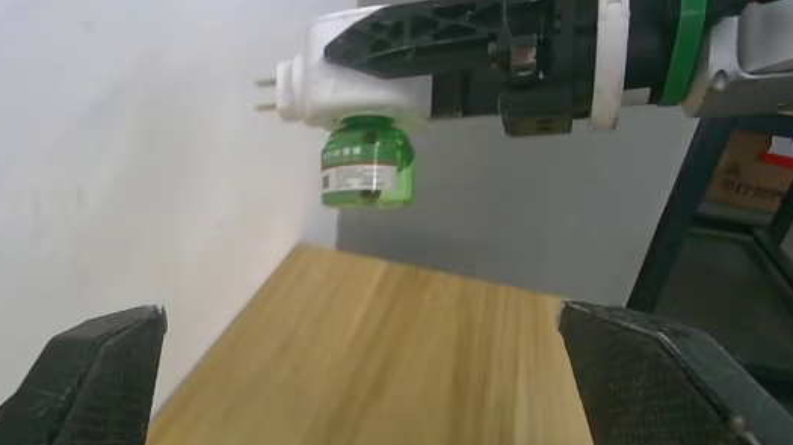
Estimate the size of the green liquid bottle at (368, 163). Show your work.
Real size ≈ 3.7 cm
Edges: (368, 115), (368, 207)
Size in the image = 207 − 115 = 92 px
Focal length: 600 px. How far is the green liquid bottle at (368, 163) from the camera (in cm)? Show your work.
Distance from the camera = focal length × real size / size in the image = 600 × 3.7 / 92 = 24.1 cm
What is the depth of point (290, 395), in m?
0.467
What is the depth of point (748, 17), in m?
0.196
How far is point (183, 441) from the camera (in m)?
0.419
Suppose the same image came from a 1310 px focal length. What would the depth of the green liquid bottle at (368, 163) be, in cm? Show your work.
Distance from the camera = focal length × real size / size in the image = 1310 × 3.7 / 92 = 52.7 cm
